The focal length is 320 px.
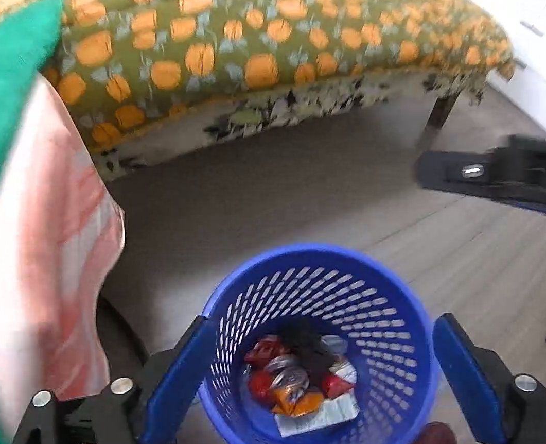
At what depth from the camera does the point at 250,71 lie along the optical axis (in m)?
0.41

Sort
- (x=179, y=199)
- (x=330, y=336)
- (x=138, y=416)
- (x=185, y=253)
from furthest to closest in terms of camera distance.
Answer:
1. (x=179, y=199)
2. (x=185, y=253)
3. (x=330, y=336)
4. (x=138, y=416)

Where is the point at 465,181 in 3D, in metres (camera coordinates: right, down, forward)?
(0.079, -0.018, 0.114)

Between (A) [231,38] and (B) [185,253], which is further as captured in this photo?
(B) [185,253]

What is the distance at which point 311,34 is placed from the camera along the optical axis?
42.7cm

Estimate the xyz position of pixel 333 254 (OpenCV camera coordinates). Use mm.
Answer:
(70, 38, 361)

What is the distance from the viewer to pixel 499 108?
126.2cm

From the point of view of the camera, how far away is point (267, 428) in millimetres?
420

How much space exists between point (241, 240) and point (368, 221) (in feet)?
0.98

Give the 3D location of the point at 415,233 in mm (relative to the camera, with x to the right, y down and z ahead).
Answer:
(345, 26, 712)

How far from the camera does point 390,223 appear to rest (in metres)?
0.72

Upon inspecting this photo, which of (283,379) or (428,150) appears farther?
(428,150)

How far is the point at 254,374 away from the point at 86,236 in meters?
0.32

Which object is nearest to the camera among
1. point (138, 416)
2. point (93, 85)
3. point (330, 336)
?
point (138, 416)

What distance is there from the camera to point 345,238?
0.69 m

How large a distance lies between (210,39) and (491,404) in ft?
1.52

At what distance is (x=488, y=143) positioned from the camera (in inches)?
39.98

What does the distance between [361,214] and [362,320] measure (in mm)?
363

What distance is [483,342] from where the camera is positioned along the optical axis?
1.788ft

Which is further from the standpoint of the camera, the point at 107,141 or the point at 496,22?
the point at 496,22

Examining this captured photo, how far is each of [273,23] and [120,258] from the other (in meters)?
0.53

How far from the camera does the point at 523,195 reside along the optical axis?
0.262 ft

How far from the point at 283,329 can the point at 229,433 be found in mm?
275
